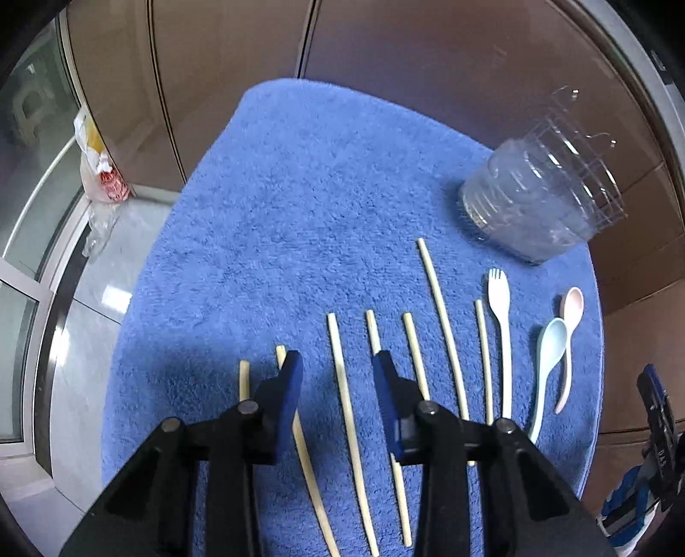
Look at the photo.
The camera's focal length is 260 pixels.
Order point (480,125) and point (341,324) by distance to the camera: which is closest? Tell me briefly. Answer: Point (341,324), I think.
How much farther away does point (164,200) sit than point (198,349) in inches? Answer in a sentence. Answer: My estimate is 18.5 in.
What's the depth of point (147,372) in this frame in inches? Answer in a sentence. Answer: That's 4.9 in.
